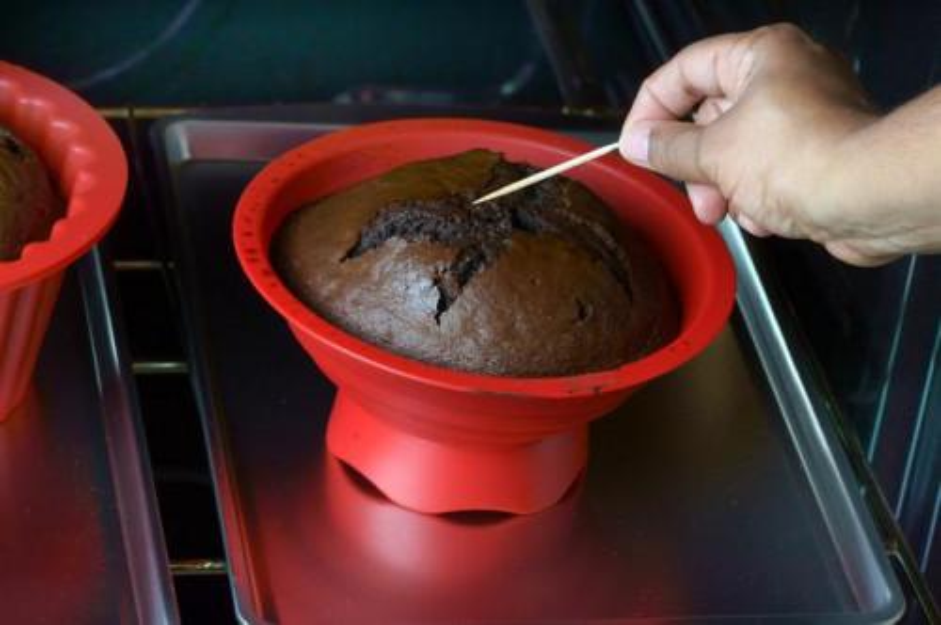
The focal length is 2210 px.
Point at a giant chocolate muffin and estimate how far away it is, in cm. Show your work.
Location: (478, 272)
Edges: (275, 238), (674, 305)
Apparent span = sqrt((674 - 275)**2 + (305 - 238)**2) = 405 px
Actual span ~ 15.7 cm
Depth = focal length * actual span / apparent span = 2210 * 15.7 / 405 = 85.7 cm
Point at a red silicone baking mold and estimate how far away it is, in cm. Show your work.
Location: (467, 409)
Edges: (249, 277), (697, 352)
Apparent span = sqrt((697 - 249)**2 + (352 - 277)**2) = 454 px
Actual span ~ 18.3 cm
Depth = focal length * actual span / apparent span = 2210 * 18.3 / 454 = 89.1 cm
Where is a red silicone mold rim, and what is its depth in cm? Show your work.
Location: (460, 379)
Edges: (238, 213), (731, 300)
Apparent span = sqrt((731 - 238)**2 + (300 - 213)**2) = 501 px
Actual span ~ 19.8 cm
Depth = focal length * actual span / apparent span = 2210 * 19.8 / 501 = 87.3 cm
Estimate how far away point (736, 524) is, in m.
0.926
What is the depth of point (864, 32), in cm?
100.4
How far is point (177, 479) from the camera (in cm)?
95.9
